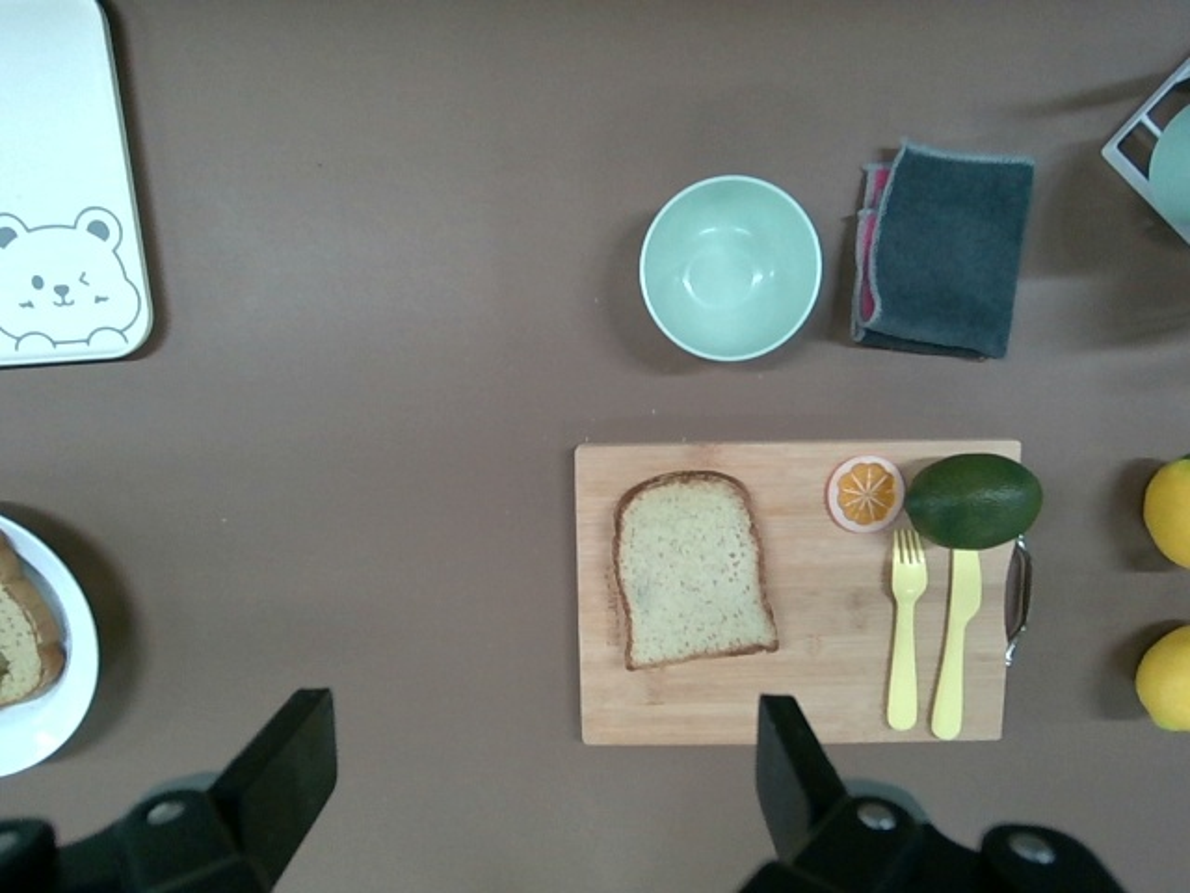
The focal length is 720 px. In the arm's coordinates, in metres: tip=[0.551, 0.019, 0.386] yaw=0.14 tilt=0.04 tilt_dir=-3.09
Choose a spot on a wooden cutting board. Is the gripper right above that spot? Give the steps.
Wooden cutting board: pixel (828, 572)
Spot straight below the gripper: (598, 472)
Offset right in the image ≈ 0.173 m
Offset up in the image ≈ -0.078 m
Image right, in the arm's axes = (cos(yaw), sin(yaw)) = (cos(0.14), sin(0.14)) = (0.990, 0.140)
Image up, in the arm's axes = (-sin(yaw), cos(yaw)) = (-0.140, 0.990)
Move = offset right × image right + offset up × image up = 0.173 × (0.990, 0.140) + (-0.078) × (-0.140, 0.990) = (0.182, -0.053) m
Goal = tip + move = (0.551, 0.019) + (0.182, -0.053) = (0.733, -0.034) m
Length of the move = √(0.182² + (-0.053)²) = 0.190 m
Lined up (within 0.02 m)? 0.190 ≥ 0.02, so no
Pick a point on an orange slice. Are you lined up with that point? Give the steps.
Orange slice: pixel (865, 488)
Spot straight below the gripper: (598, 472)
Offset right in the image ≈ 0.197 m
Offset up in the image ≈ -0.013 m
Image right, in the arm's axes = (cos(yaw), sin(yaw)) = (cos(0.14), sin(0.14)) = (0.990, 0.140)
Image up, in the arm's axes = (-sin(yaw), cos(yaw)) = (-0.140, 0.990)
Move = offset right × image right + offset up × image up = 0.197 × (0.990, 0.140) + (-0.013) × (-0.140, 0.990) = (0.197, 0.015) m
Goal = tip + move = (0.551, 0.019) + (0.197, 0.015) = (0.748, 0.034) m
Length of the move = √(0.197² + 0.015²) = 0.198 m
Lined up (within 0.02 m)? 0.198 ≥ 0.02, so no
